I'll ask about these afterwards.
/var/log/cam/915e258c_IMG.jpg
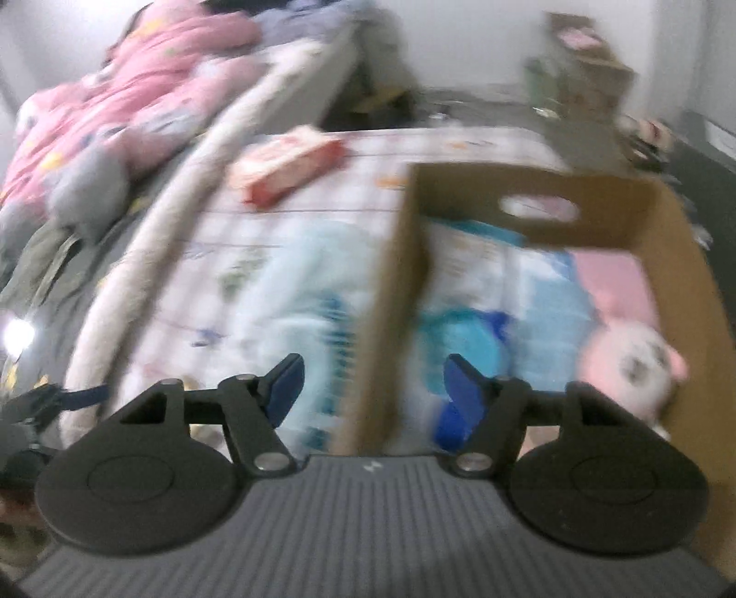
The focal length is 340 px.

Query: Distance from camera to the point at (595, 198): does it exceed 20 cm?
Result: yes
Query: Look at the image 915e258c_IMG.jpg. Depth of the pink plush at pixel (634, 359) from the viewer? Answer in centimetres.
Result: roughly 19.8 cm
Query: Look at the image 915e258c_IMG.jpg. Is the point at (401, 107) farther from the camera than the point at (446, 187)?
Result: yes
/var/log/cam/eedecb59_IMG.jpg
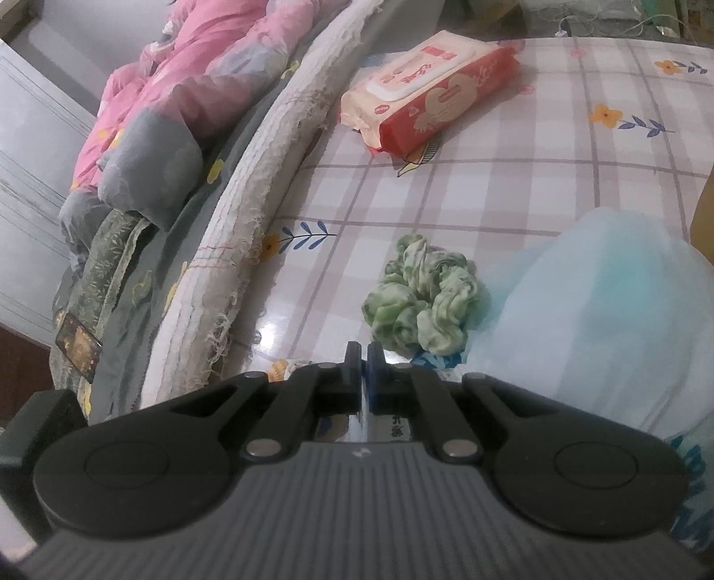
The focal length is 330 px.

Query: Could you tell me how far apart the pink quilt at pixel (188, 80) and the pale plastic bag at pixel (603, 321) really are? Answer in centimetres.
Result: roughly 61.5 cm
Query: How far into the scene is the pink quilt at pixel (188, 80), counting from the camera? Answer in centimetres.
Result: roughly 43.4 cm
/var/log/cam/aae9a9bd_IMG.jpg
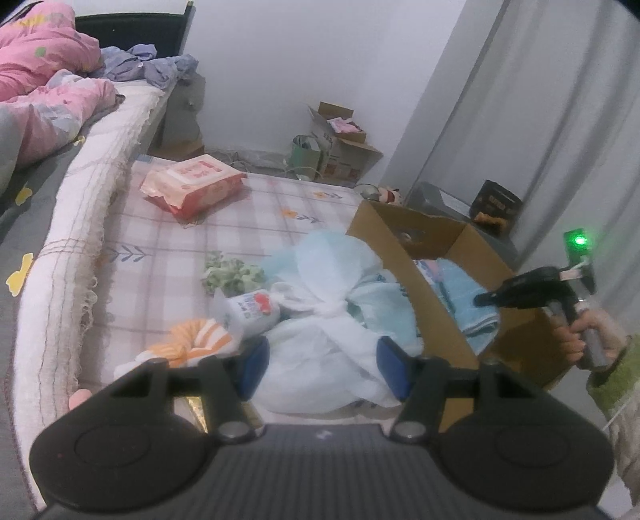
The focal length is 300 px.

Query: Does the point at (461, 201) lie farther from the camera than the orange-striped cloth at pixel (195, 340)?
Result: yes
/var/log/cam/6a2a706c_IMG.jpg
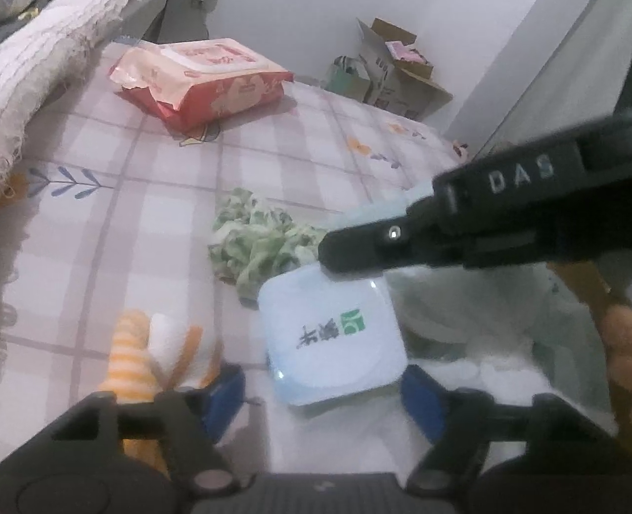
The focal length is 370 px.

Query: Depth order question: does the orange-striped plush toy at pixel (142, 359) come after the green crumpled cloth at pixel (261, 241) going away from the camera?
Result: no
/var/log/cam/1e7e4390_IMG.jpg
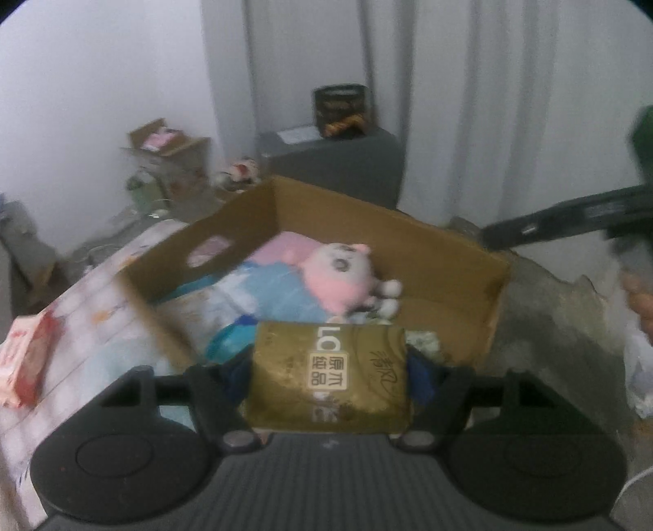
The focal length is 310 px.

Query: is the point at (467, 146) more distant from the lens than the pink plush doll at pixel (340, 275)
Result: yes
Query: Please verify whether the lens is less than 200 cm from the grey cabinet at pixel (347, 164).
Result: yes
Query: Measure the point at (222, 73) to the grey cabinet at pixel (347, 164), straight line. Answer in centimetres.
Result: roughly 88.9 cm
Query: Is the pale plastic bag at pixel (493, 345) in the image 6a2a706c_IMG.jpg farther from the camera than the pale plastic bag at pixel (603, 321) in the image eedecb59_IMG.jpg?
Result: yes
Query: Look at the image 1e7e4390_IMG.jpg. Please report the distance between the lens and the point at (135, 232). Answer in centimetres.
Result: roughly 148.6 cm
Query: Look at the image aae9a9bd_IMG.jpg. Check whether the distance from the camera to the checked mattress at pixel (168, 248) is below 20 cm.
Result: no
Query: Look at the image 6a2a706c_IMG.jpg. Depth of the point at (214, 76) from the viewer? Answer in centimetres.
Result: roughly 31.1 cm
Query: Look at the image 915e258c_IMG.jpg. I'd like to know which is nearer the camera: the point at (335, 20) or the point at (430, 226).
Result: the point at (430, 226)
